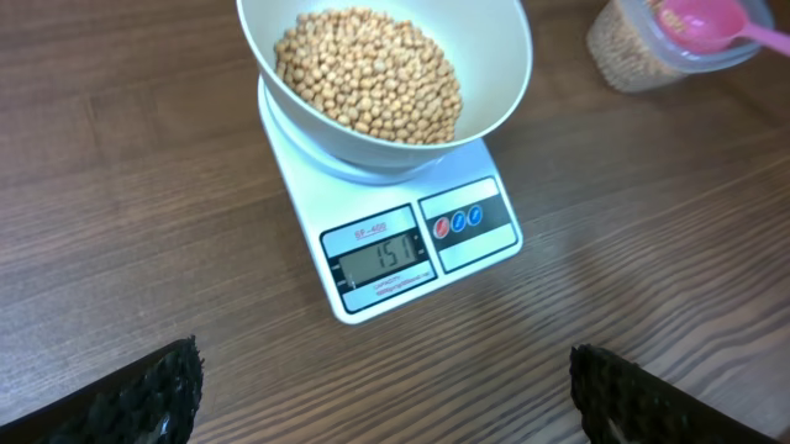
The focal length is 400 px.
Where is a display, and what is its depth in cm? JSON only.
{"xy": [388, 254], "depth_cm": 26.6}
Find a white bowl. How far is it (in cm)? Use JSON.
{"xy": [478, 30], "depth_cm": 27.2}
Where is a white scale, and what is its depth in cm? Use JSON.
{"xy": [410, 228], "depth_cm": 27.5}
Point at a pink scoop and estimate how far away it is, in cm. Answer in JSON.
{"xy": [704, 24], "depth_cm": 37.0}
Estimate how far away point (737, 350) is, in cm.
34.8
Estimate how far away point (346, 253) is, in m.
0.258
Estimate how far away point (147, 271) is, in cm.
24.2
